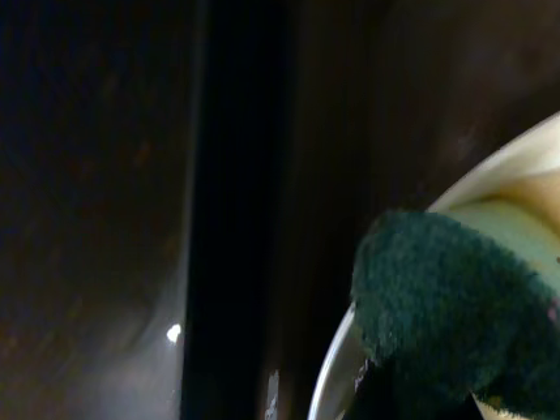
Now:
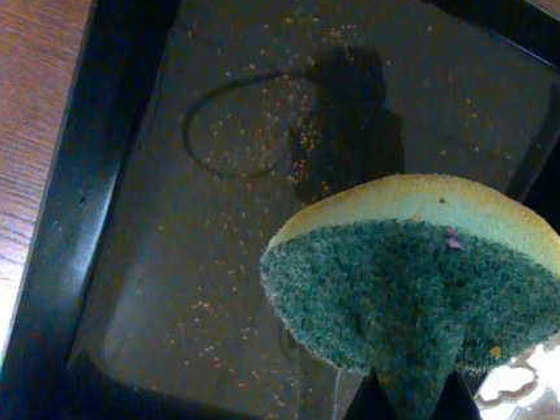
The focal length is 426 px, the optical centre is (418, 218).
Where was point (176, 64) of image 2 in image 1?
out of view
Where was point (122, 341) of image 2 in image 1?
out of view
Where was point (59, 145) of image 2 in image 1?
out of view
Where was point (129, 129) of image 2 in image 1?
out of view
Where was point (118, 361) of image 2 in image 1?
out of view
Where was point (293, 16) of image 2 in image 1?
out of view
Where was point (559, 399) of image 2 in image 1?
out of view
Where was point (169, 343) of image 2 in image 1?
out of view
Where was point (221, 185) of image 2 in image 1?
out of view
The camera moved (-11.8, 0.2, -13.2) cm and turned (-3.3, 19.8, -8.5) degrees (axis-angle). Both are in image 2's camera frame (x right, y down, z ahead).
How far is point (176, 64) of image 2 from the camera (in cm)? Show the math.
In image 1: out of view, so can't triangulate
Depth by eye ~ 17.2 cm
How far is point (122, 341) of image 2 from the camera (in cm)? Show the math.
In image 1: out of view, so can't triangulate
Depth by eye ~ 20.6 cm
